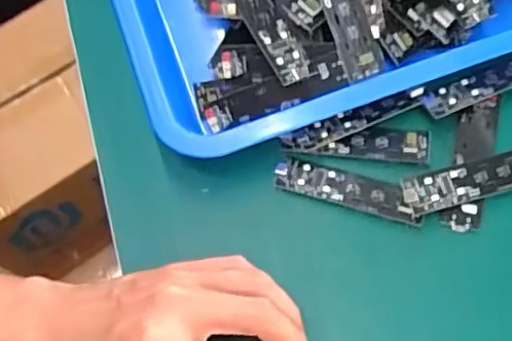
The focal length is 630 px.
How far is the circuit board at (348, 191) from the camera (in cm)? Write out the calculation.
Edges: (275, 175), (422, 217)
True span ≈ 9.2 cm
Span in the image = √((422 - 275)² + (217 - 175)²) = 153 px
Depth = focal length × true span / span in the image = 630 × 9.2 / 153 = 37.9 cm
